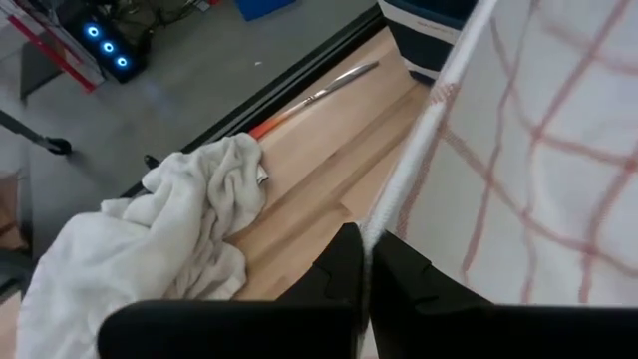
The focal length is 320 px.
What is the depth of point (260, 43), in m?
2.096
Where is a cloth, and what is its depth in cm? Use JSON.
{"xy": [136, 252], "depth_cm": 31.1}
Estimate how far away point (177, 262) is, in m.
0.322
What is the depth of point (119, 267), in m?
0.306
